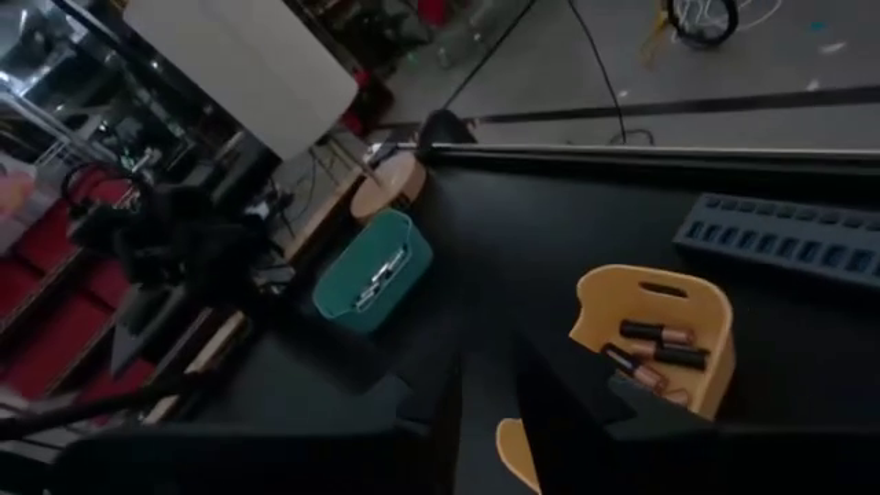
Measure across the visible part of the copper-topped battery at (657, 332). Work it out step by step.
True span ≈ 4.9 cm
Edge pixels: (620, 327), (693, 338)
Span in the image = sqrt((693 - 620)^2 + (338 - 327)^2) = 74 px
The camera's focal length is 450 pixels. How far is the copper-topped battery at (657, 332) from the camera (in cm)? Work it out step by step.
Depth = focal length * true span / span in the image = 450 * 4.9 / 74 = 29.8 cm
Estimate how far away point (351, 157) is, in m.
0.710
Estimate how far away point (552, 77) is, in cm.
247.2
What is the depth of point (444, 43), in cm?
352.5
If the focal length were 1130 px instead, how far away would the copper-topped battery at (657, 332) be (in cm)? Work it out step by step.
Depth = focal length * true span / span in the image = 1130 * 4.9 / 74 = 74.8 cm
